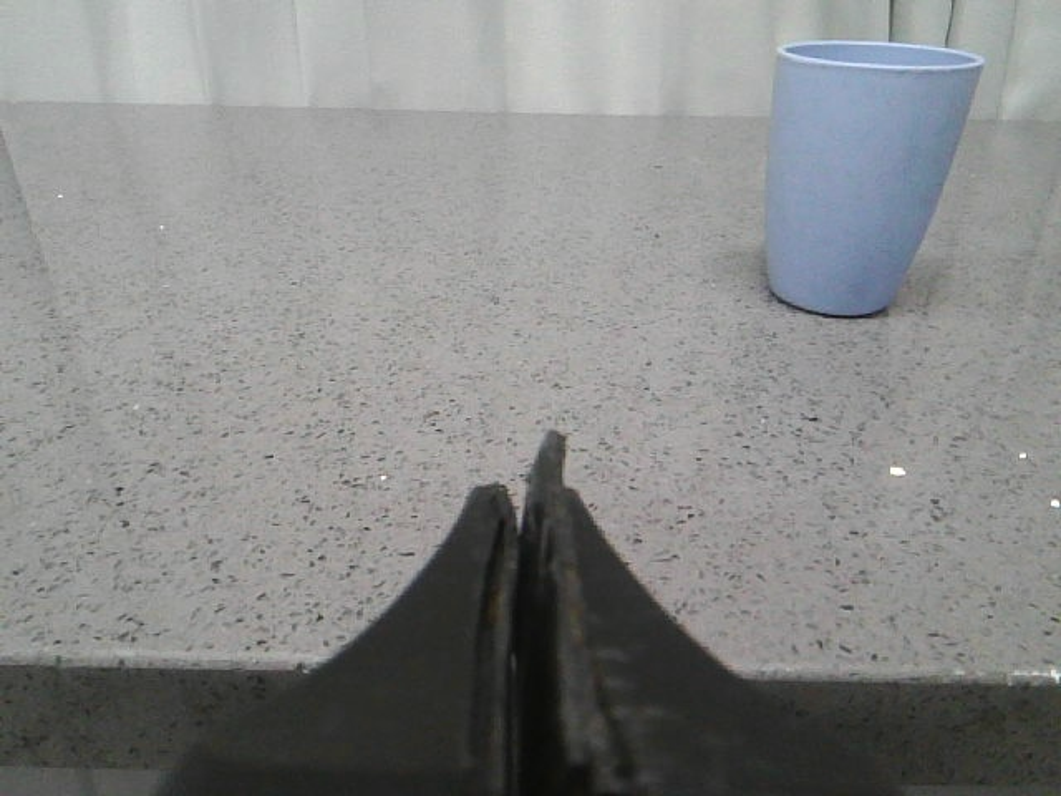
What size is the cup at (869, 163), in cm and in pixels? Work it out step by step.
Actual size ≈ 12.1 cm
Endpoints: (856, 315), (880, 44)
Size in pixels = √((880 − 856)² + (315 − 44)²) = 272 px
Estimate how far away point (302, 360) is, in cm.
31.7
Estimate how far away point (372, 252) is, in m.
0.424
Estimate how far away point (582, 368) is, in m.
0.314
